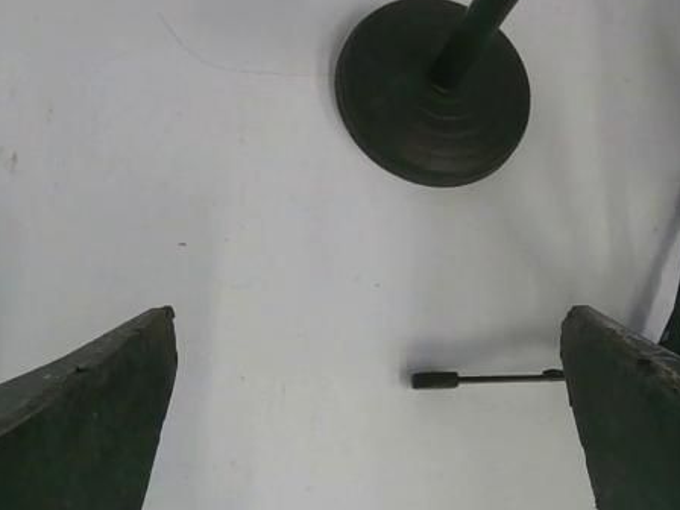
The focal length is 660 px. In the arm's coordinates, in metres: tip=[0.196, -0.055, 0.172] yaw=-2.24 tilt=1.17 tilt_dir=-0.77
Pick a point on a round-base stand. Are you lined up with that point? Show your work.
Round-base stand: pixel (433, 67)
Spot straight below the gripper: (294, 383)
Gap right in the picture ≈ 0.066 m
Gap up in the picture ≈ 0.161 m
Picture right, in the arm's axes = (cos(yaw), sin(yaw)) = (cos(-2.24), sin(-2.24)) = (-0.620, -0.784)
Picture up, in the arm's axes = (-sin(yaw), cos(yaw)) = (0.784, -0.620)
Move = gap right × picture right + gap up × picture up = 0.066 × (-0.620, -0.784) + 0.161 × (0.784, -0.620) = (0.085, -0.152) m
New position = tip + move = (0.196, -0.055) + (0.085, -0.152) = (0.281, -0.207) m
Distance to move = √(0.085² + (-0.152)²) = 0.174 m
Lined up (within 0.02 m)? 0.174 ≥ 0.02, so no
